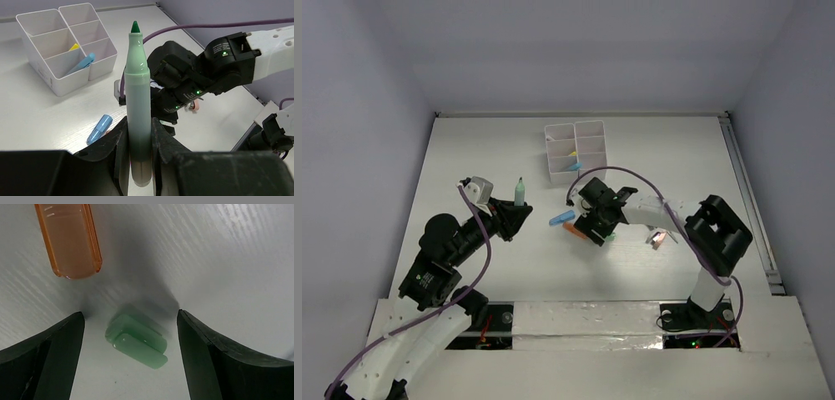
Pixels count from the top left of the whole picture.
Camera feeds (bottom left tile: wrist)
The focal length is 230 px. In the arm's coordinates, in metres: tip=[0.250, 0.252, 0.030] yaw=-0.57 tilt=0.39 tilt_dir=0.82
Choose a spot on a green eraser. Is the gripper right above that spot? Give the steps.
Green eraser: at (137, 342)
Spot straight below the gripper: (130, 314)
Gap right in the picture ≈ 0.004 m
Gap up in the picture ≈ -0.014 m
Picture right, in the arm's axes = (cos(yaw), sin(yaw)) = (cos(-0.57), sin(-0.57)) = (0.842, -0.540)
Picture up, in the arm's axes = (-sin(yaw), cos(yaw)) = (0.540, 0.842)
Move = gap right × picture right + gap up × picture up = 0.004 × (0.842, -0.540) + (-0.014) × (0.540, 0.842) = (-0.004, -0.014) m
Target = tip + move = (0.250, 0.252) + (-0.004, -0.014) = (0.246, 0.238) m
Length of the move = √((-0.004)² + (-0.014)²) = 0.015 m
Lined up (within 0.02 m)? 0.015 < 0.02, so yes
